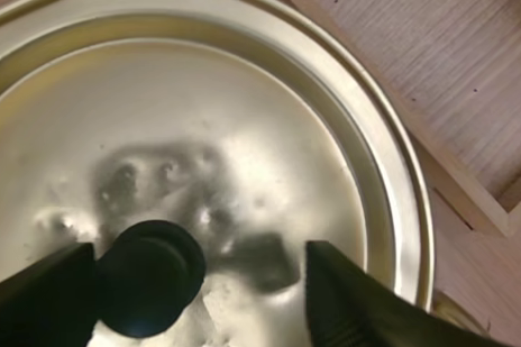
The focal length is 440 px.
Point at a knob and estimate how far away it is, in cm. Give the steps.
Location: (149, 276)
Endpoints: (110, 247), (183, 310)
Size in pixels = √((183 − 110)² + (310 − 247)²) = 96 px
Physical size ≈ 2.6 cm
Depth = focal length × physical size / size in pixels = 440 × 2.6 / 96 = 11.9 cm
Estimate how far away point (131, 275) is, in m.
0.113
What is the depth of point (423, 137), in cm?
18.7
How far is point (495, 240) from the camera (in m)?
0.216
